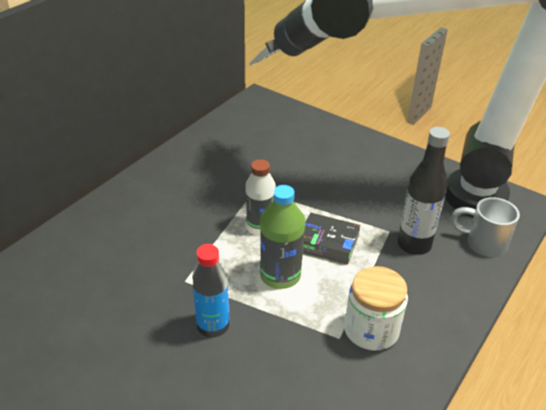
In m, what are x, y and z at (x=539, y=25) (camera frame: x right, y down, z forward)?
(0.395, -0.266, 0.941)

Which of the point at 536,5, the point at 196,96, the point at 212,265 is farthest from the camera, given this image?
the point at 196,96

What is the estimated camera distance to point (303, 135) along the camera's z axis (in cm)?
135.4

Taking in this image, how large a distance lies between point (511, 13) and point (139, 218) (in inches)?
130.88

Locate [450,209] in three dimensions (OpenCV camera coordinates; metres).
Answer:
(0.330, 0.009, 1.179)

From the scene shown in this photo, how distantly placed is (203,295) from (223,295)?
2.9cm

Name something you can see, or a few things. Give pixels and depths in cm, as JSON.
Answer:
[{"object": "box", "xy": [330, 237], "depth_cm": 107.3}, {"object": "bottle", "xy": [281, 240], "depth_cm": 95.1}]

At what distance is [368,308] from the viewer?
879 mm

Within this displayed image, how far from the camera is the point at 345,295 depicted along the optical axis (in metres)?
1.01

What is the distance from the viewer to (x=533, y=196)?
121.1 cm

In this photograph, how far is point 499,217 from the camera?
3.629ft

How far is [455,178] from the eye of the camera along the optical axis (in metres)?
1.19

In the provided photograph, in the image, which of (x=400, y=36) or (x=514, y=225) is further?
(x=400, y=36)

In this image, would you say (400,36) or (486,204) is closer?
(486,204)

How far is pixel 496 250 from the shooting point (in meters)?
1.08

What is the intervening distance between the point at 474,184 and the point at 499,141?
0.09 m

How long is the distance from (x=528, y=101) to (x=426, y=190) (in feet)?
0.73

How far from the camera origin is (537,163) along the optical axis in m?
2.64
